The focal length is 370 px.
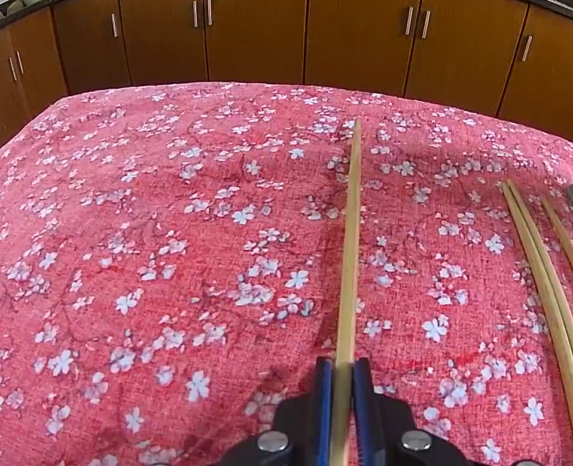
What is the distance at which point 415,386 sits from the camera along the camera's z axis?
4.67 inches

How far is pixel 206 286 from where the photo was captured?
15.2cm

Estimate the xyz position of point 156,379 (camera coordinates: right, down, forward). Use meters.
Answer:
(-0.049, 0.051, 0.122)

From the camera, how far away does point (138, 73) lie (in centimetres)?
139.4

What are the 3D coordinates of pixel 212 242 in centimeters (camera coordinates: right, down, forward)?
(-3.5, 0.4, 17.1)

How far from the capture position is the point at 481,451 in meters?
0.10

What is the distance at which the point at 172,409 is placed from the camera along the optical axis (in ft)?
0.37

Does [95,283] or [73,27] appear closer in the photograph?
[95,283]

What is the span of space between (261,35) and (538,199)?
1267 millimetres

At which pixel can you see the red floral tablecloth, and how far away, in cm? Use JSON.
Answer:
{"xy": [100, 280], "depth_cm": 15.6}

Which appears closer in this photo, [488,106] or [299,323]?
[299,323]

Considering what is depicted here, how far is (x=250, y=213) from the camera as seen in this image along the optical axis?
185 millimetres

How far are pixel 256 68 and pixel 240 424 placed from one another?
1.40 m

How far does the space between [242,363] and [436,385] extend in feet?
0.24

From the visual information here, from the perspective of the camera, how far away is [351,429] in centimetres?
11.0

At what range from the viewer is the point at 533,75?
3.505ft

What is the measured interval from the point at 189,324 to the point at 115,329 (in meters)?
0.03

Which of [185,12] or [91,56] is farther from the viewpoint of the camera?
[91,56]
